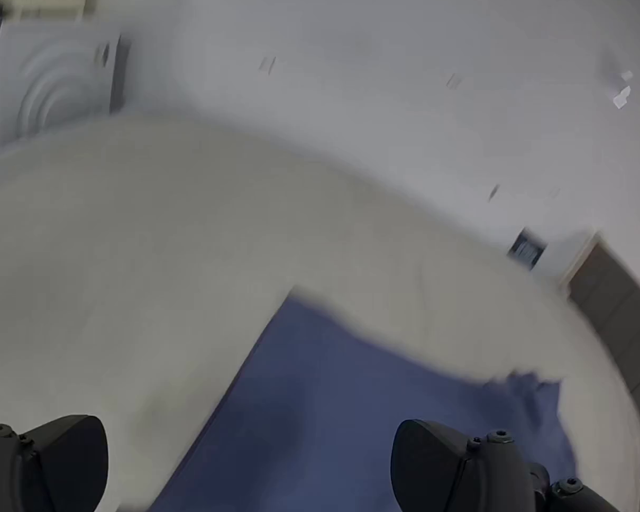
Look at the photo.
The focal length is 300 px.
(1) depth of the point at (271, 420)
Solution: 25.5 cm.
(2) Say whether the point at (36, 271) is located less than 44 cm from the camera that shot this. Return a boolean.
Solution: True
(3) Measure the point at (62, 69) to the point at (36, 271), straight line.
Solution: 85.0 cm.
